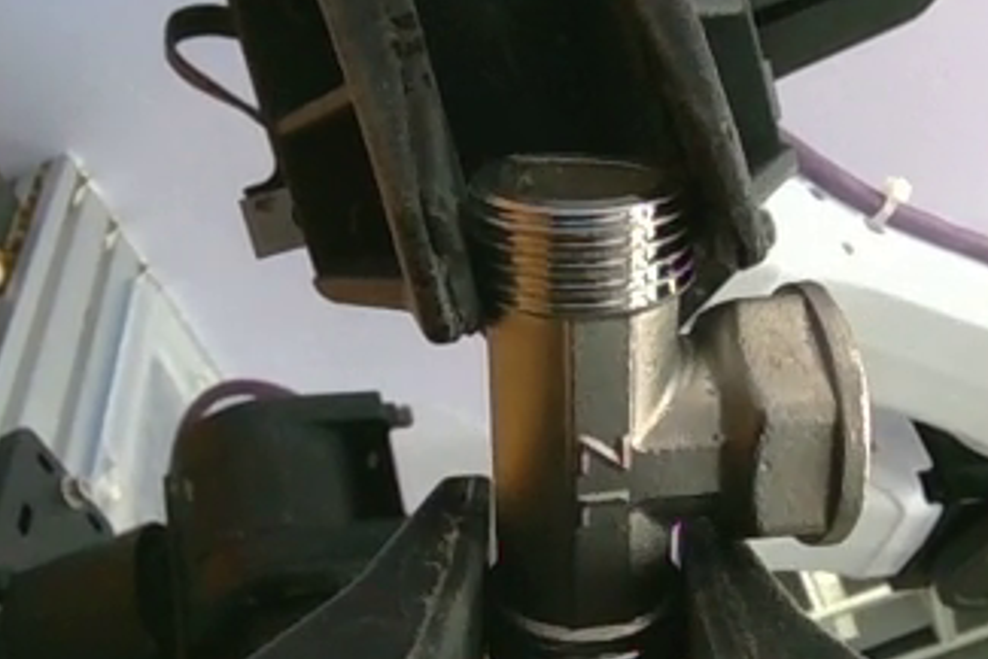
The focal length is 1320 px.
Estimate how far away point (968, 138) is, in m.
0.758
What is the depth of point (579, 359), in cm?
11.2
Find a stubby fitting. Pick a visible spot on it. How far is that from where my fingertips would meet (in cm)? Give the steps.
Where the fingertips would meet: pixel (588, 523), depth ≈ 14.9 cm
Stubby fitting: pixel (655, 423), depth ≈ 11.6 cm
Ahead = object depth - fingertip depth = 11.6 - 14.9 = -3.3 cm
Right of the fingertips ≈ 0.6 cm
Down from the fingertips ≈ -1.3 cm
Straight-line distance = sqrt(ahead^2 + right^2 + down^2) = sqrt((-3.3)^2 + 0.6^2 + (-1.3)^2) = 3.6 cm
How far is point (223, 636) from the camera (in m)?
0.391
